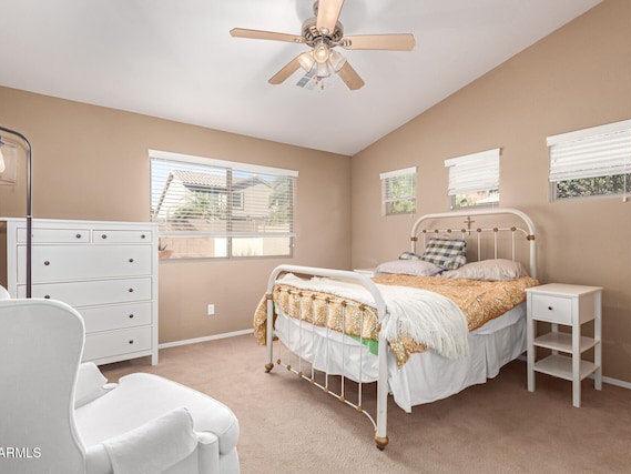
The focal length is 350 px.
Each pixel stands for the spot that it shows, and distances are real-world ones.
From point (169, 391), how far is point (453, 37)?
3.40 metres

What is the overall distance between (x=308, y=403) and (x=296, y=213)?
2742 millimetres

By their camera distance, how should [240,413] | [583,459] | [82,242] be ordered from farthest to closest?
[82,242], [240,413], [583,459]

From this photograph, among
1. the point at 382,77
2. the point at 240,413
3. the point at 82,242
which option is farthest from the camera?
the point at 382,77

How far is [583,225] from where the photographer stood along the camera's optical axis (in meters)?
3.02

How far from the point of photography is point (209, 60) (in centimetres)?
300

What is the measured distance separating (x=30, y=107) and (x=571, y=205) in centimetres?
482

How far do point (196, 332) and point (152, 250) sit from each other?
120cm

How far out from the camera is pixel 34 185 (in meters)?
3.13

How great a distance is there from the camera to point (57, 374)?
81 centimetres

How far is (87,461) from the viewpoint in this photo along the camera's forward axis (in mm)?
902

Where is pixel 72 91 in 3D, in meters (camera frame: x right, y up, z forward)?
(-2.17, 1.30, 3.17)

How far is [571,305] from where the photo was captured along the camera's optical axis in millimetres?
2496

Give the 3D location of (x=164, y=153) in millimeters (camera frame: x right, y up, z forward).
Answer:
(-1603, 885, 3763)

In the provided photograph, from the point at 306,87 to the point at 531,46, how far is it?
2.19m

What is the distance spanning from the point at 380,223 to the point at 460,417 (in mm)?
2935

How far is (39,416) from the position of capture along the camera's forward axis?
0.79 meters

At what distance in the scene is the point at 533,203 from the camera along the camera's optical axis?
11.0 ft

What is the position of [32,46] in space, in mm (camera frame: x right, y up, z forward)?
(-2087, 1408, 2617)

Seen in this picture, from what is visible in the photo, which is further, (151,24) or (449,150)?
(449,150)

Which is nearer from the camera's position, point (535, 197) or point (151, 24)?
point (151, 24)

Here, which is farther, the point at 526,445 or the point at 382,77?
the point at 382,77

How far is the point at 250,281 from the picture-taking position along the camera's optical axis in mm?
4418
